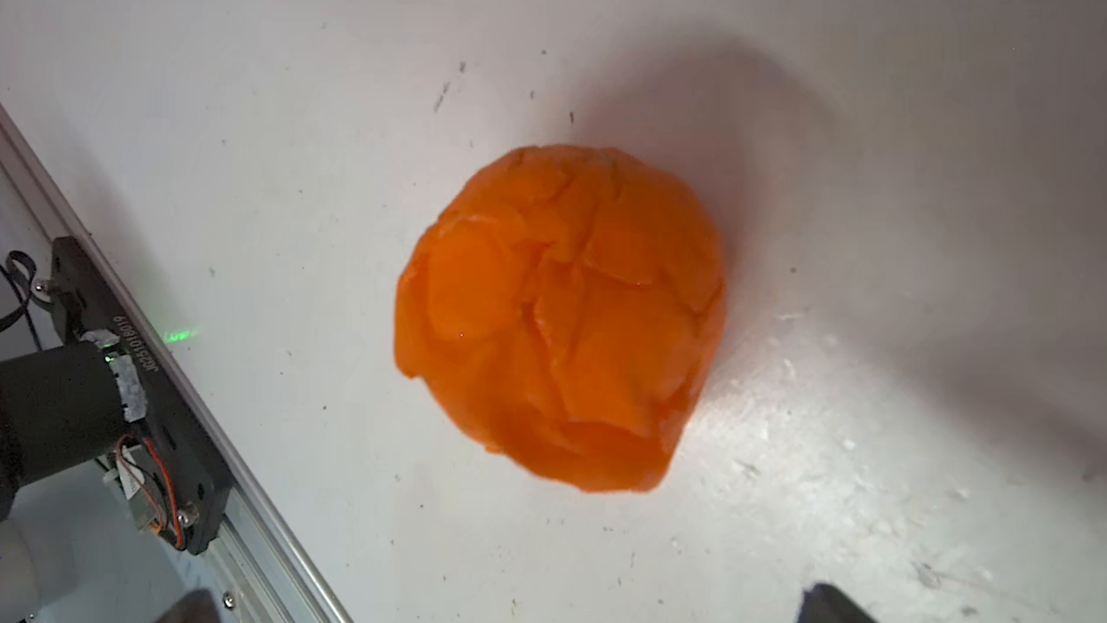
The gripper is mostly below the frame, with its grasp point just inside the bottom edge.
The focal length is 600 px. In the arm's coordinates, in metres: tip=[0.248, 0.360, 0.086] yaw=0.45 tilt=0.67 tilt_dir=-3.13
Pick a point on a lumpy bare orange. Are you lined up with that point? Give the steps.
Lumpy bare orange: pixel (565, 279)
Where the gripper would land if lowered vertically: (688, 443)
Offset right in the image ~ -0.004 m
Offset up in the image ~ 0.049 m
Image right, in the arm's axes = (cos(yaw), sin(yaw)) = (cos(0.45), sin(0.45)) = (0.900, 0.435)
Image up, in the arm's axes = (-sin(yaw), cos(yaw)) = (-0.435, 0.900)
Move = offset right * image right + offset up * image up = -0.004 * (0.900, 0.435) + 0.049 * (-0.435, 0.900) = (-0.025, 0.042) m
Target = tip + move = (0.248, 0.360) + (-0.025, 0.042) = (0.223, 0.402) m
Length of the move = sqrt((-0.025)**2 + 0.042**2) = 0.049 m
Lined up (within 0.02 m)? 0.049 >= 0.02, so no
